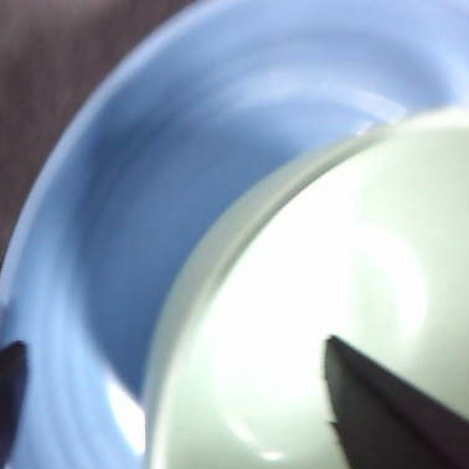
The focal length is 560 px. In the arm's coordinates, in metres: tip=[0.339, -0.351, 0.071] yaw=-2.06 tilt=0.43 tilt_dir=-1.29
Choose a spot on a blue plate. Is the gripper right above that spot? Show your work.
Blue plate: at (313, 50)
Going straight down, the gripper lands at: (161, 335)
Error right in the image ≈ 0.051 m
Error up in the image ≈ 0.076 m
Image right, in the arm's axes = (cos(yaw), sin(yaw)) = (cos(-2.06), sin(-2.06)) = (-0.470, -0.883)
Image up, in the arm's axes = (-sin(yaw), cos(yaw)) = (0.883, -0.470)
Move = error right × image right + error up × image up = 0.051 × (-0.470, -0.883) + 0.076 × (0.883, -0.470) = (0.043, -0.081) m
Target = tip + move = (0.339, -0.351) + (0.043, -0.081) = (0.382, -0.432) m
Distance to move = √(0.043² + (-0.081)²) = 0.092 m
Lined up (within 0.02 m)? 0.092 ≥ 0.02, so no
